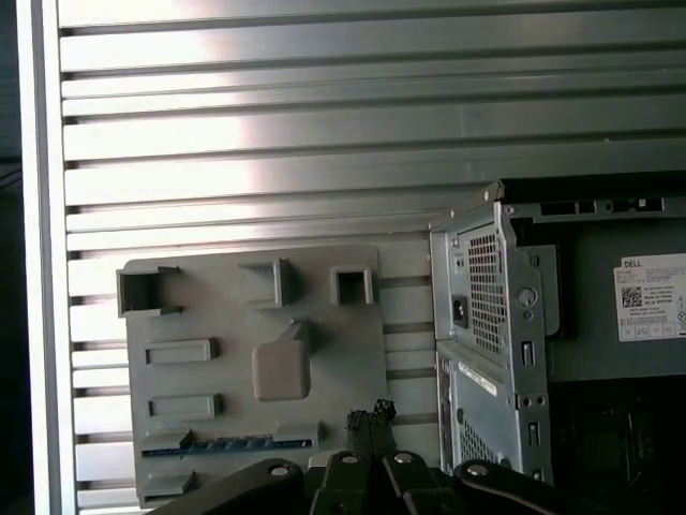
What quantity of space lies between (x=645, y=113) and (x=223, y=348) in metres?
0.42

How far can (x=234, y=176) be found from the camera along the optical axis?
37.1 cm

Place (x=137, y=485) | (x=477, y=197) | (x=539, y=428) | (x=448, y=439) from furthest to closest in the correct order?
1. (x=137, y=485)
2. (x=448, y=439)
3. (x=477, y=197)
4. (x=539, y=428)

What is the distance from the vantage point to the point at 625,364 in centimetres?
21.3

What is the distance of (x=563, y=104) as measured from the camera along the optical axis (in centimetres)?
37.5

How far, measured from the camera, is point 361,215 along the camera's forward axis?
0.37 m

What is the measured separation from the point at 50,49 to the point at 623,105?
51.3cm

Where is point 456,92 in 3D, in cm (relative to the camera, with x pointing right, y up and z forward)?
(10.2, 15.1, 37.4)

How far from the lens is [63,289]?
0.37 meters

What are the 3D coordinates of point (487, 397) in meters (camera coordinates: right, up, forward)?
(0.082, -0.075, 0.237)

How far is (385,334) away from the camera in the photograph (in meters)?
0.37

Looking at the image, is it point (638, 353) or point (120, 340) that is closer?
point (638, 353)

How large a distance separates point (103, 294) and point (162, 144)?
0.464 feet

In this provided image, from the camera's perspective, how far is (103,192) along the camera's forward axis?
371 mm

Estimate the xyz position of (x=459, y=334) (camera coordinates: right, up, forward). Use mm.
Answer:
(93, -56, 336)

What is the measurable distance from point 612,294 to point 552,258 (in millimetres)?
43

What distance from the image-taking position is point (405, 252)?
1.216ft

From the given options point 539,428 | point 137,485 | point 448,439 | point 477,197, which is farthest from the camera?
point 137,485

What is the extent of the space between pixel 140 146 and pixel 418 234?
0.26m

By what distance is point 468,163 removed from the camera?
1.223 feet

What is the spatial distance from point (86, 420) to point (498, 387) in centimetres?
34.4

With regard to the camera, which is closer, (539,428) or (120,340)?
(539,428)

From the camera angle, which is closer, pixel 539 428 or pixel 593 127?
pixel 539 428
